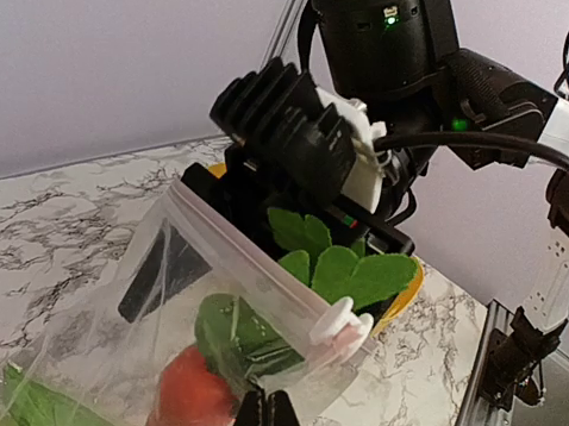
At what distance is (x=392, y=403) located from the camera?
47.0cm

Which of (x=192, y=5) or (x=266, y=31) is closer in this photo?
(x=192, y=5)

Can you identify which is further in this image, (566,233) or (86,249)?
(86,249)

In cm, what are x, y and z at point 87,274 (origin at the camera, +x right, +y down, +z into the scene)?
(-24.1, 7.7, 44.9)

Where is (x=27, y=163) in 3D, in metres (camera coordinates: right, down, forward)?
(-0.415, -0.077, 0.556)

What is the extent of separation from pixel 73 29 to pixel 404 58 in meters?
0.519

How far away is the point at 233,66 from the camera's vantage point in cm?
84.2

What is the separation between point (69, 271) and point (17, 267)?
0.067 m

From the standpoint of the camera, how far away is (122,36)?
570 millimetres

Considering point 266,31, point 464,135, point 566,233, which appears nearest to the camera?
point 464,135

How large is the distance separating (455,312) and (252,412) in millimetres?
717

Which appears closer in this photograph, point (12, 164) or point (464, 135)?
point (464, 135)

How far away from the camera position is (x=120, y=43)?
578mm

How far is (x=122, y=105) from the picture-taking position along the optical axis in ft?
2.162

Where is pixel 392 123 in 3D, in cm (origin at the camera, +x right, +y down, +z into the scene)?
(5.9, -4.8, 20.9)

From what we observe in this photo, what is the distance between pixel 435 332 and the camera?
630mm

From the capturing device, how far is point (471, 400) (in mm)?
520

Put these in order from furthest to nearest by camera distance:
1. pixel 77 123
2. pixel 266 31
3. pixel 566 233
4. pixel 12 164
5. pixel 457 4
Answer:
pixel 266 31
pixel 457 4
pixel 77 123
pixel 12 164
pixel 566 233

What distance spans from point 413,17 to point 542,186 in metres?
0.676

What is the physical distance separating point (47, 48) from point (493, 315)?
0.937 meters

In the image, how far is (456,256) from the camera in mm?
816

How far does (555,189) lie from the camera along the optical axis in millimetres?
387

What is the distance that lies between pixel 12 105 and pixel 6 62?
69 mm
